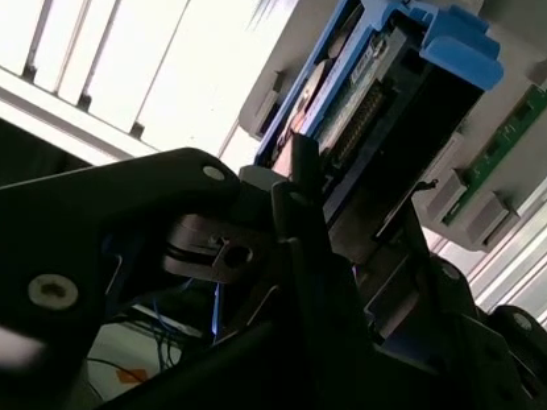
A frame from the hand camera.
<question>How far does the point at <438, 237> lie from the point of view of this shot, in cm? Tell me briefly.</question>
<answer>Relative to the camera, the point at <438, 237> sits at a depth of 39.1 cm.</answer>
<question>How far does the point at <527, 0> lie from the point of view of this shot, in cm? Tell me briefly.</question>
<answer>Relative to the camera, the point at <527, 0> sits at a depth of 18.3 cm.</answer>
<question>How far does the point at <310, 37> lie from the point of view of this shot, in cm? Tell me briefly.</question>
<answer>Relative to the camera, the point at <310, 37> sits at a depth of 32.9 cm.</answer>
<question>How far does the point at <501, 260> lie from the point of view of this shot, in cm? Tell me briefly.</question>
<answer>Relative to the camera, the point at <501, 260> sits at a depth of 39.6 cm.</answer>
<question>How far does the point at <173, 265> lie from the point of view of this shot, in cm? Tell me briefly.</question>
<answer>Relative to the camera, the point at <173, 265> sits at a depth of 10.6 cm.</answer>
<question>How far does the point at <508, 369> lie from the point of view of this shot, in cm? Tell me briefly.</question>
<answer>Relative to the camera, the point at <508, 369> sits at a depth of 8.7 cm.</answer>
